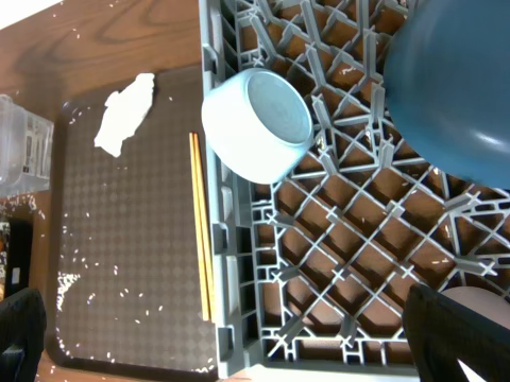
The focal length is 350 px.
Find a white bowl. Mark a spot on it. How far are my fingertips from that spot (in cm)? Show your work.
Where the fingertips would meet: pixel (227, 315), depth ≈ 9.5 cm
White bowl: pixel (256, 118), depth ≈ 30.3 cm
Ahead = object depth - fingertip depth = 30.3 - 9.5 = 20.8 cm
Right of the fingertips ≈ 2.5 cm
Down from the fingertips ≈ -9.7 cm
Distance = √(ahead² + right² + down²) = √(20.8² + 2.5² + (-9.7)²) = 23.1 cm
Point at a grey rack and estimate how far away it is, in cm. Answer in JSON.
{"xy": [249, 276], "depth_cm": 38.6}
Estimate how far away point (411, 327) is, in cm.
8.7
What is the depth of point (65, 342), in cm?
49.6
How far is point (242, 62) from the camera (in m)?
0.443
